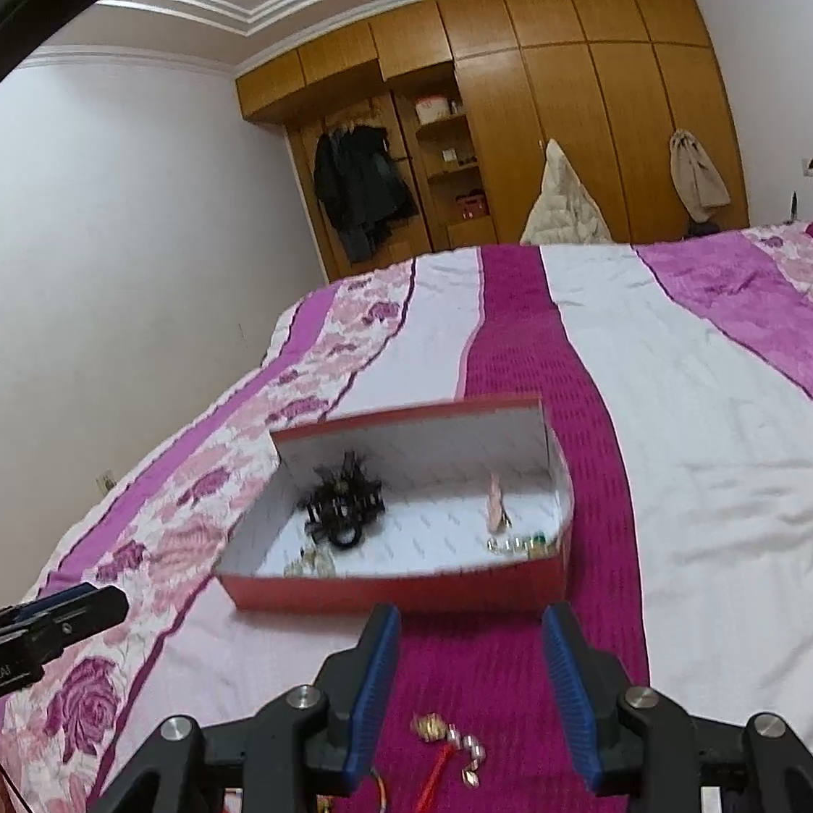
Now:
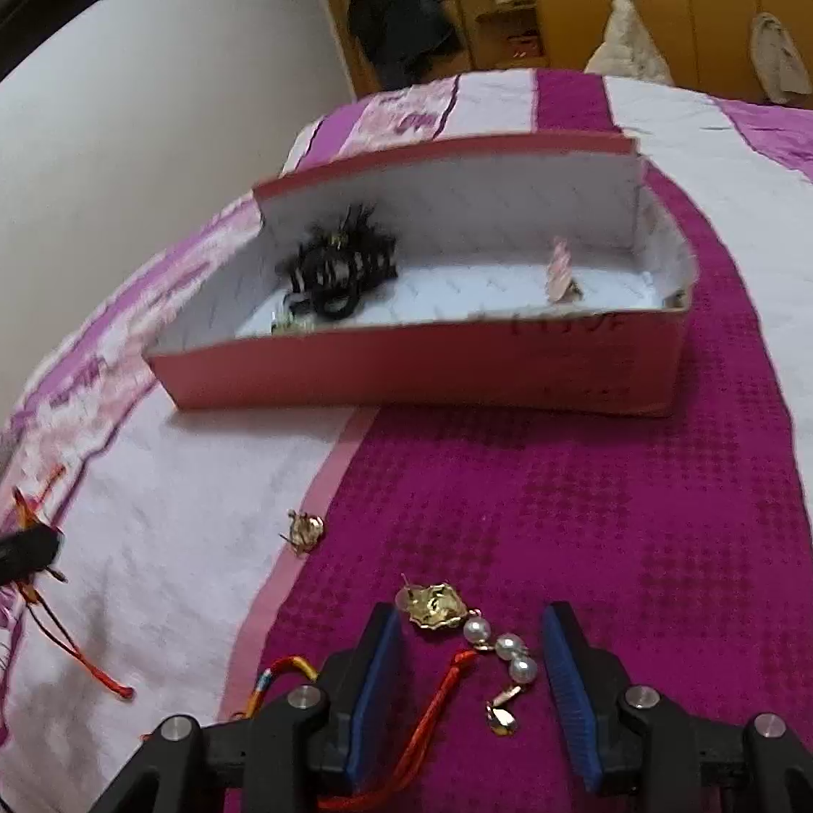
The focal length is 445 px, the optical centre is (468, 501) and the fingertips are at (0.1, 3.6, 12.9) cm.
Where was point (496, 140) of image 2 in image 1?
[445, 408]
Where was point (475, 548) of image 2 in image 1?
[450, 699]
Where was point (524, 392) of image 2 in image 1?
[472, 606]
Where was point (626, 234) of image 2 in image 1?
[543, 460]
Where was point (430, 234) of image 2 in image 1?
[405, 472]
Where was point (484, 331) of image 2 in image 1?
[444, 580]
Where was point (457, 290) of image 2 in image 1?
[427, 525]
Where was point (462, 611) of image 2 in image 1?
[445, 728]
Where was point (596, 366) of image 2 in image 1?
[512, 589]
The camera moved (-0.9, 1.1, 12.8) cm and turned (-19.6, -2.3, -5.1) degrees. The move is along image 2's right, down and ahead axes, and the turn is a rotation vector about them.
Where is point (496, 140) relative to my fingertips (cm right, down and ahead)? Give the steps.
In image 1: (445, 408)
Lens distortion: too large to triangulate
Estimated depth ≈ 20.2 cm
Right of the camera ≈ 1.7 cm
Down from the camera ≈ -21.7 cm
From the fingertips = (right, down, depth) - fingertips = (1.7, -21.7, 20.2) - (0.1, 3.6, 12.9) = (1.6, -25.3, 7.3) cm
Between the fingers? no
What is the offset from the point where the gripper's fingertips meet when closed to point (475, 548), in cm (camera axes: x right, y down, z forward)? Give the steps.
In image 1: (450, 699)
Lens distortion: too large to triangulate
Estimated depth ≈ 14.3 cm
Right of the camera = (x - centre x) · depth / focal length = (475 - 468) · 14.3 / 445 = 0.2 cm
Down from the camera = (y - centre y) · depth / focal length = (548 - 501) · 14.3 / 445 = 1.5 cm
From the fingertips = (right, down, depth) - fingertips = (0.2, 1.5, 14.3) - (0.1, 3.6, 12.9) = (0.1, -2.1, 1.4) cm
Between the fingers? no
